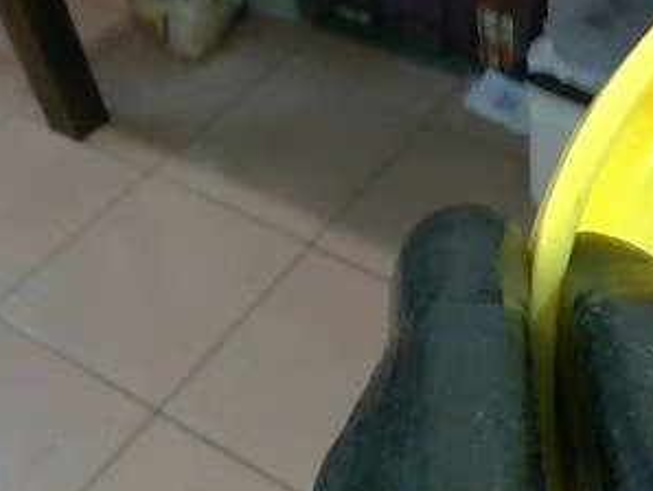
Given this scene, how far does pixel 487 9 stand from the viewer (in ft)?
4.10

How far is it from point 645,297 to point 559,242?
1.2 centimetres

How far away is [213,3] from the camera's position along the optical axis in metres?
1.41

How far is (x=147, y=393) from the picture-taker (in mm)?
1026

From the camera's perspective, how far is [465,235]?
8.2 centimetres

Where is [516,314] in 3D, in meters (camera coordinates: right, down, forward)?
(0.016, 0.006, 0.074)

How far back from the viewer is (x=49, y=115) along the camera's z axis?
1.31m

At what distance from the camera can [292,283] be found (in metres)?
1.11

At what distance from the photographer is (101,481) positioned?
0.97m

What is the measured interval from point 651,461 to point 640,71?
0.128 feet

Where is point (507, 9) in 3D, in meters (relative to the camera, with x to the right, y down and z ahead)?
(0.255, -0.334, 1.225)

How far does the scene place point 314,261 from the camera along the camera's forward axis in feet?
3.69

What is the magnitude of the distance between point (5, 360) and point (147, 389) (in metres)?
0.17

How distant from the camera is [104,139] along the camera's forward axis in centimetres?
132.0

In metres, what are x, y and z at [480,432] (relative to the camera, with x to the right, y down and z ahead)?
(0.011, 0.013, 0.062)
